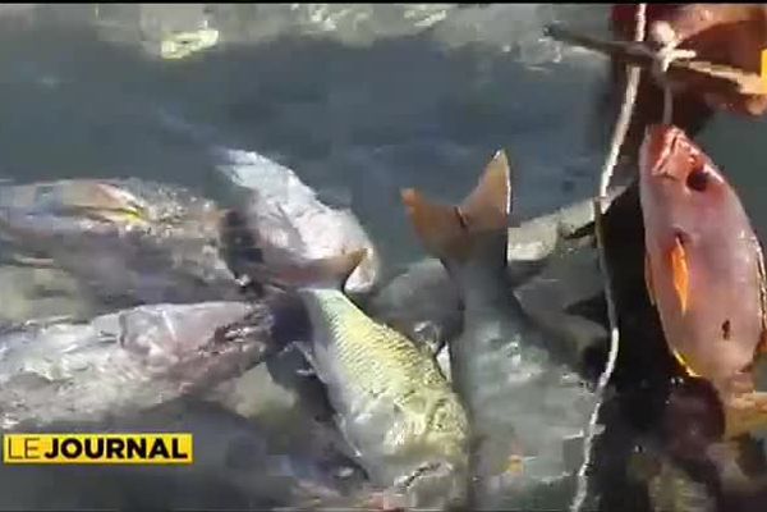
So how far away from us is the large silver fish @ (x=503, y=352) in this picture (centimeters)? 251 cm.
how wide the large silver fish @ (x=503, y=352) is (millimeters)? 113 mm.
